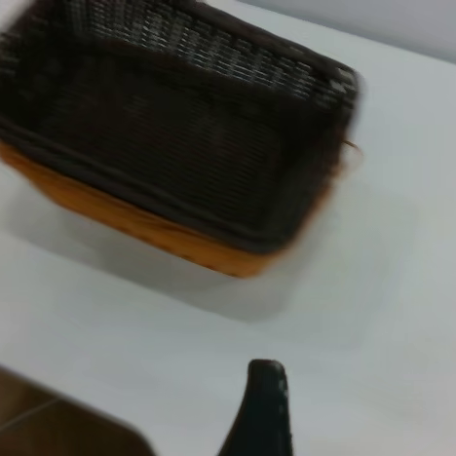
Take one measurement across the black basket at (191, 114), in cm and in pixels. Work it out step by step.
Real span ≈ 33.4 cm
Edges: (1, 32), (332, 174)
Apparent span = √((332 − 1)² + (174 − 32)²) = 360 px
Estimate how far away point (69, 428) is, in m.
1.385
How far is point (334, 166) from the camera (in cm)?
54.4
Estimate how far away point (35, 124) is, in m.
0.633
